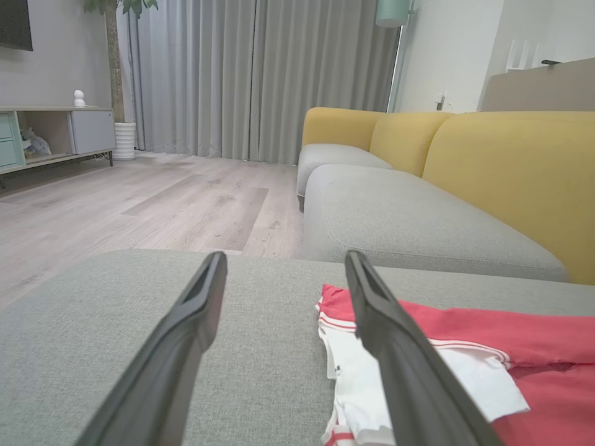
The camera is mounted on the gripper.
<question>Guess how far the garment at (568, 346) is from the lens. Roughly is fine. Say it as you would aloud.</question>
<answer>ten inches</answer>
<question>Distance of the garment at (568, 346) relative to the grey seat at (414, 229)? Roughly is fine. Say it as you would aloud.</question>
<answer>eighteen inches</answer>
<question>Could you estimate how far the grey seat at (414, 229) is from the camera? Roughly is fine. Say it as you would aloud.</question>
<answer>twenty-eight inches</answer>
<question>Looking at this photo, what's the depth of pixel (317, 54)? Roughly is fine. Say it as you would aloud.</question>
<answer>one hundred thirty-three inches</answer>
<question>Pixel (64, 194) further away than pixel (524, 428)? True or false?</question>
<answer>true</answer>
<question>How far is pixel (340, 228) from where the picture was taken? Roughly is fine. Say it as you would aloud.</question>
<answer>twenty-eight inches</answer>
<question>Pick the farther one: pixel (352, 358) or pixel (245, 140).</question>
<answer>pixel (245, 140)</answer>
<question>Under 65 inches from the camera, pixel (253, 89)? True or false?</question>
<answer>false</answer>
